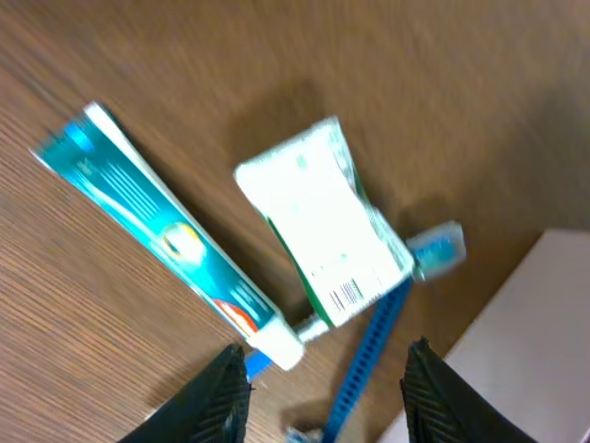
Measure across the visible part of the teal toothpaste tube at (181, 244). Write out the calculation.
True size: about 15.0 cm
Endpoints: (65, 128), (298, 361)
Size in pixels = sqrt((298 - 65)^2 + (361 - 128)^2) = 330 px
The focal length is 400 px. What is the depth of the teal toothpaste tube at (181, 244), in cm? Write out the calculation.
Distance = focal length * true size / size in pixels = 400 * 15.0 / 330 = 18.2 cm
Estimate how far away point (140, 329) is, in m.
0.189
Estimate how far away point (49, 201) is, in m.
0.174
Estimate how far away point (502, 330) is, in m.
0.236
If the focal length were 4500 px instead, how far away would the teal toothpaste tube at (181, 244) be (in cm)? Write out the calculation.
Distance = focal length * true size / size in pixels = 4500 * 15.0 / 330 = 204.5 cm
